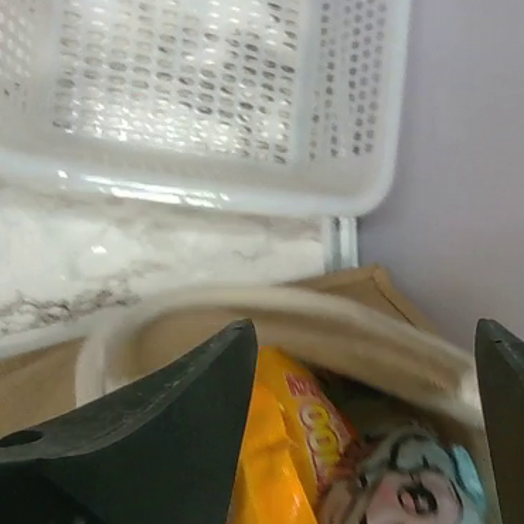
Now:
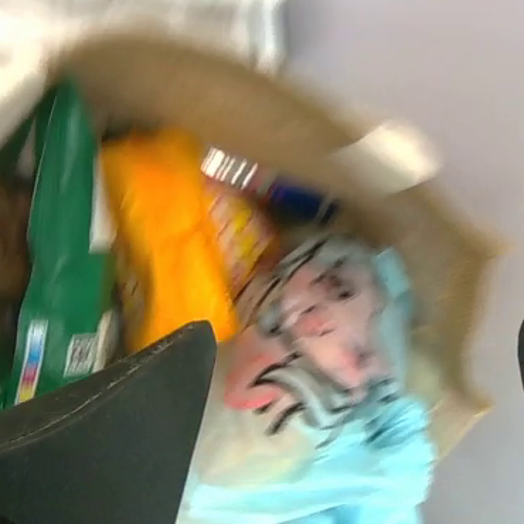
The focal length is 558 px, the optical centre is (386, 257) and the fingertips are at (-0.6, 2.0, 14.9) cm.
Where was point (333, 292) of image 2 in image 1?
[417, 507]
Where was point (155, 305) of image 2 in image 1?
[244, 518]
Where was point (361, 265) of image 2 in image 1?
[440, 470]
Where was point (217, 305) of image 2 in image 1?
[302, 517]
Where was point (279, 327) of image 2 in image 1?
out of view
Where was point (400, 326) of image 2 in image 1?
out of view
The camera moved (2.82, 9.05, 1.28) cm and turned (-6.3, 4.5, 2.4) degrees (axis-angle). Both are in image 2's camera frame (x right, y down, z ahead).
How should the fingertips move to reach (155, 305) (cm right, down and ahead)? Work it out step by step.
Match in image 1: (244, 518)
Lens distortion: small
Corrected for the turn = (244, 518) rotated by (6.3, -4.5, -2.4) degrees = (213, 458)
Parallax in y = 458 − 305 = 153 px
Pixels from centre = 458 − 257 = 201 px
Depth = (focal length × move down − pixels from centre × move ahead) / parallax = (558 × 9.05 − 201 × 1.28) / 153 = (5049.9 − 257.28) / 153 = 4792.62 / 153 = 31.3 cm
Right of the camera = (x − centre x) × depth / focal length = (155 − 386) × 31.3 / 558 = -13.0 cm
Down from the camera = (y − centre y) × depth / focal length = (305 − 257) × 31.3 / 558 = 2.7 cm
From the fingertips = (right, down, depth) − fingertips = (-13.0, 2.7, 31.3) − (-0.6, 2.0, 14.9) = (-12.4, 0.7, 16.4) cm
Between the fingers? no
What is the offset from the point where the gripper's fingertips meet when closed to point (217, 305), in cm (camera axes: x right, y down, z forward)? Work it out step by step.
Match in image 1: (302, 517)
Lens distortion: small
Corrected for the turn = (302, 517) rotated by (6.3, -4.5, -2.4) degrees = (271, 453)
Parallax in y = 453 − 305 = 148 px
Pixels from centre = 453 − 257 = 196 px
Depth = (focal length × move down − pixels from centre × move ahead) / parallax = (558 × 9.05 − 196 × 1.28) / 148 = (5049.9 − 250.88) / 148 = 4799.02 / 148 = 32.4 cm
Right of the camera = (x − centre x) × depth / focal length = (217 − 386) × 32.4 / 558 = -9.8 cm
Down from the camera = (y − centre y) × depth / focal length = (305 − 257) × 32.4 / 558 = 2.8 cm
From the fingertips = (right, down, depth) − fingertips = (-9.8, 2.8, 32.4) − (-0.6, 2.0, 14.9) = (-9.2, 0.8, 17.5) cm
Between the fingers? no
